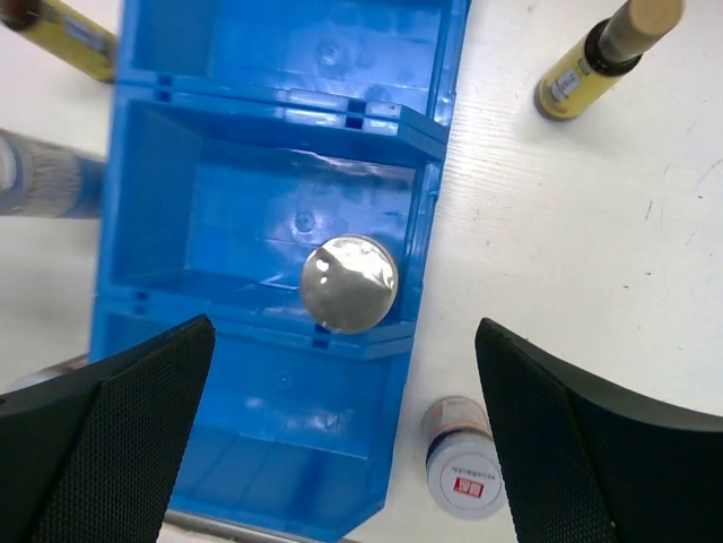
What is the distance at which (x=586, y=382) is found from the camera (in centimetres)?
9.1

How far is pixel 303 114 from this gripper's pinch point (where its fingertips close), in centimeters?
19.6

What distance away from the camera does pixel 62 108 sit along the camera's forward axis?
16.70 inches

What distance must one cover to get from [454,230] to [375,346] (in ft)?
0.477

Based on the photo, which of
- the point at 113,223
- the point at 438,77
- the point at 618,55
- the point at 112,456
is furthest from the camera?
the point at 438,77

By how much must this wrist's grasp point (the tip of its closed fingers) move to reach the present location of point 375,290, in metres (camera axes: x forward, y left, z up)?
(0.110, -0.014, 0.010)

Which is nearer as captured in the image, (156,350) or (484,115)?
(156,350)

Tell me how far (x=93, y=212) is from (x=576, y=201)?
41.6cm

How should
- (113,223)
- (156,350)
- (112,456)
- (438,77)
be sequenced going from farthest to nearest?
(438,77) → (113,223) → (156,350) → (112,456)

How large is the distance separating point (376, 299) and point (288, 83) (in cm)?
24.7

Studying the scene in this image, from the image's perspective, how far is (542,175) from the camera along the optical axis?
0.389 m

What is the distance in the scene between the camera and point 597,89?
1.015 ft

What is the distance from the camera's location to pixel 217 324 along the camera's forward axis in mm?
315

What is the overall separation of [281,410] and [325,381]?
0.053 m

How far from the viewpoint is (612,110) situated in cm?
37.8

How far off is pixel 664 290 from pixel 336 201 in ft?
0.995

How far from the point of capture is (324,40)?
15.50 inches

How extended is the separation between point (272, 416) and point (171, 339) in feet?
1.102

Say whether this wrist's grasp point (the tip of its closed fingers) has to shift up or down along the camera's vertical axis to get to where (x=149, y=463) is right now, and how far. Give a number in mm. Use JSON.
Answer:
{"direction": "down", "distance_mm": 28}

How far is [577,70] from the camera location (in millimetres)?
302

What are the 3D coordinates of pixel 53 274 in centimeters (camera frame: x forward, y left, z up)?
(44.2, 31.2, 0.4)

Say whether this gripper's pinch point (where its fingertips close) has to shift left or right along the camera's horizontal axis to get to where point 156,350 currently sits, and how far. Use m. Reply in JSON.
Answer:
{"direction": "left", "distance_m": 0.045}

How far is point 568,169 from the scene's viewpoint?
38.6 centimetres

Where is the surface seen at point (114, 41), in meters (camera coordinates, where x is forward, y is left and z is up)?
(0.391, 0.221, 0.212)

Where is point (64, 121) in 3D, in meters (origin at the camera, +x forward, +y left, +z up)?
(0.425, 0.289, 0.152)

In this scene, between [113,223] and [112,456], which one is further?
[113,223]
